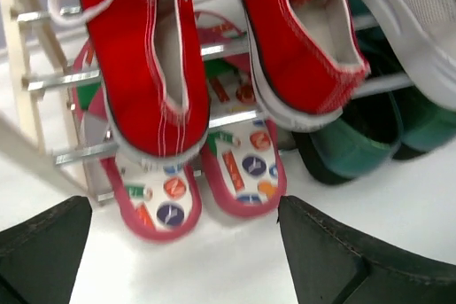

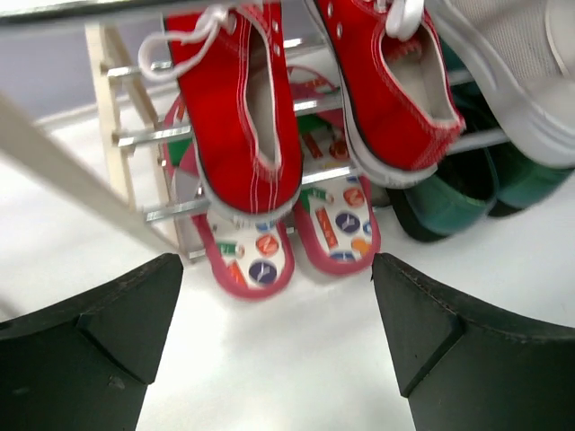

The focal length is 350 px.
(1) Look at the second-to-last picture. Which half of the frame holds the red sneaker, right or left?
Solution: right
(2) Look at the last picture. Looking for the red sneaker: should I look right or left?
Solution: right
